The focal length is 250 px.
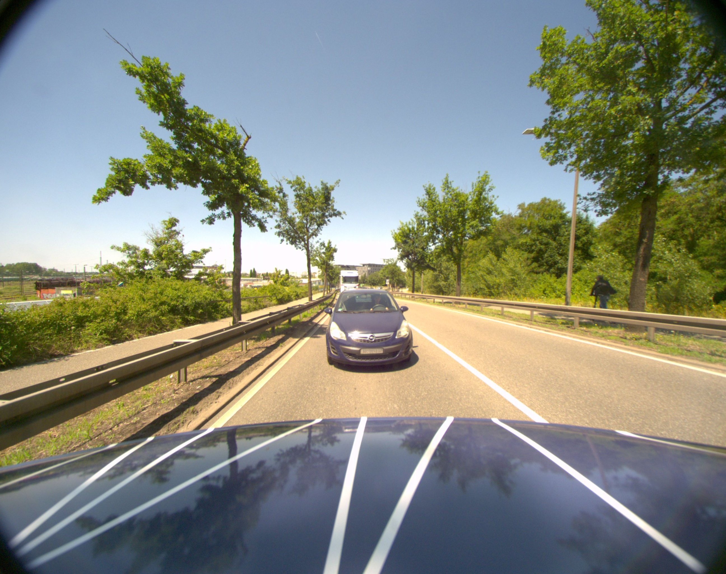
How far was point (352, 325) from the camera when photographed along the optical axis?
5.04 meters

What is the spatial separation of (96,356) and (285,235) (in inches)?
503

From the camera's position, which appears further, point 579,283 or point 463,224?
point 579,283

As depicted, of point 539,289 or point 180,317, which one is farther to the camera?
point 539,289

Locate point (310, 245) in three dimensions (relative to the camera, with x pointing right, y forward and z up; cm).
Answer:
(-391, 1851, 321)

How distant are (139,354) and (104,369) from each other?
43.0 inches

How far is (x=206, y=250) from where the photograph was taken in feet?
46.8

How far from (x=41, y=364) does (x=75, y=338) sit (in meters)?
1.04

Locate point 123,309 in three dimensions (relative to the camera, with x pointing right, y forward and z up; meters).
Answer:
(-6.88, 7.28, -0.57)

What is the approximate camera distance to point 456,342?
7.37 meters

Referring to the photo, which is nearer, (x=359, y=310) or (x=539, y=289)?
(x=359, y=310)

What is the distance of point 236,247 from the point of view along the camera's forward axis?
668cm

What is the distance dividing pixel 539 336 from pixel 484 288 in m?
21.9

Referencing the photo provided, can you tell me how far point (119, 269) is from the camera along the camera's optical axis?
11469 millimetres

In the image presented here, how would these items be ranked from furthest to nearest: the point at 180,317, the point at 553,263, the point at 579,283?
the point at 553,263, the point at 579,283, the point at 180,317

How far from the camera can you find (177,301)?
32.5 feet

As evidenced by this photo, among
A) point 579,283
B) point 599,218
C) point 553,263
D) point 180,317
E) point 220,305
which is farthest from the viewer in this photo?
point 553,263

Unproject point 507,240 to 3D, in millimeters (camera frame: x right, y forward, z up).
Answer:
(17532, 31246, 6104)

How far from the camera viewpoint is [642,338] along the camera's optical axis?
667 centimetres

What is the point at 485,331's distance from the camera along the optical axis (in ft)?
29.0

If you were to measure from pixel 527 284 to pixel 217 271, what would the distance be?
27893 millimetres

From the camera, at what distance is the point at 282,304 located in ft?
71.0

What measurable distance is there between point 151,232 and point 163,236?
0.77m
